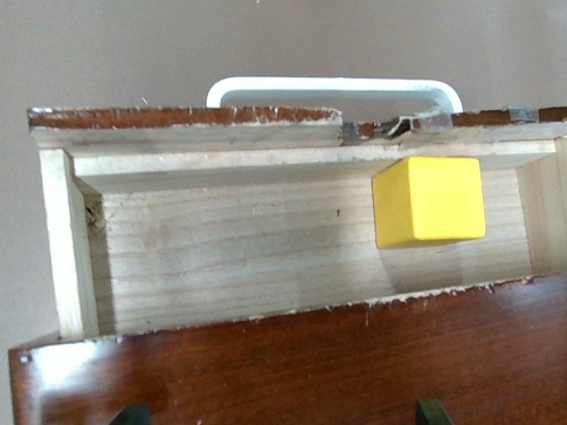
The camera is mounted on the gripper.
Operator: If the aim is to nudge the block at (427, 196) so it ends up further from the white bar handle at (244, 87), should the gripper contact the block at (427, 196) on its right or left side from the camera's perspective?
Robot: left
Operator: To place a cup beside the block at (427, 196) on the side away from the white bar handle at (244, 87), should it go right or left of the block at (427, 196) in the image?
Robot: right
